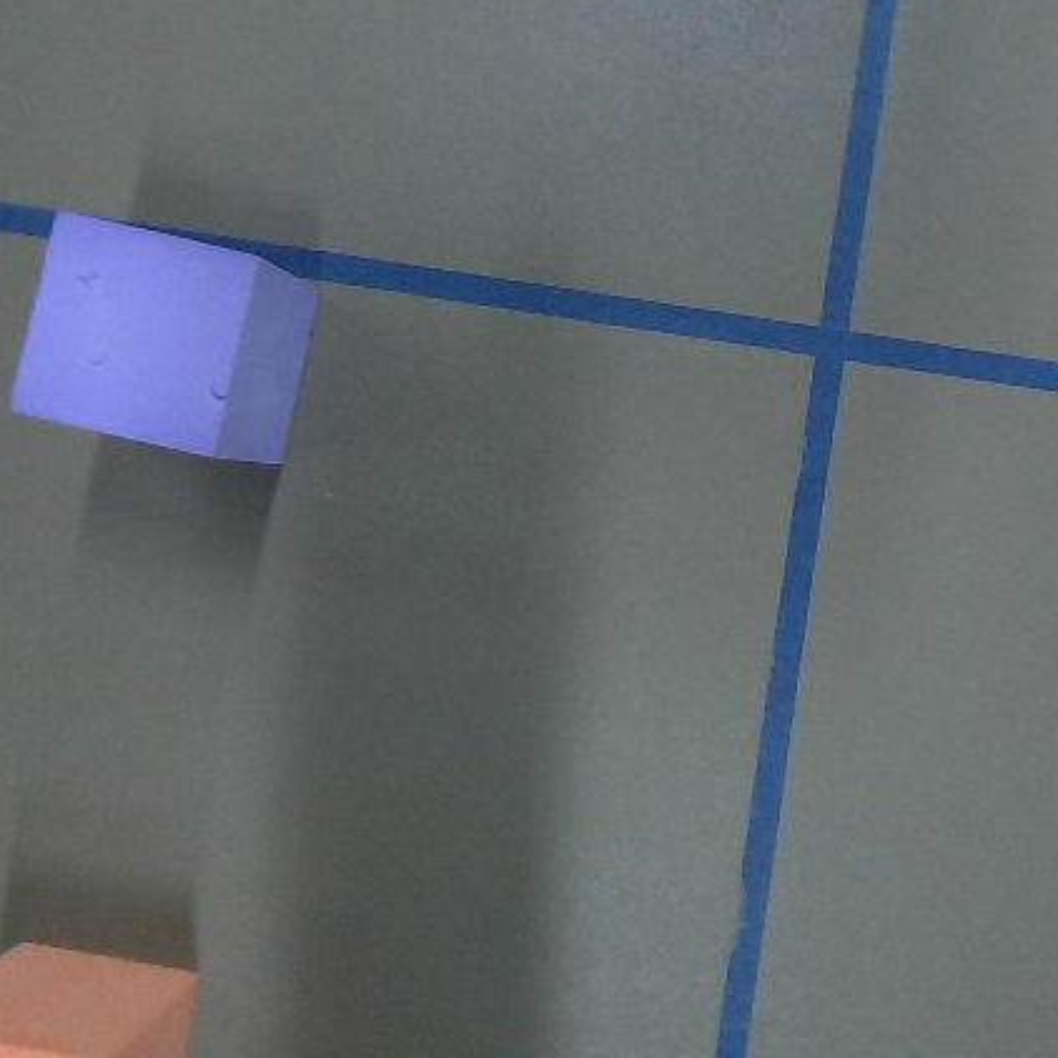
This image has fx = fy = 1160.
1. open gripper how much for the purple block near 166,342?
About 0.080m
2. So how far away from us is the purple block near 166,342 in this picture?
About 0.333m
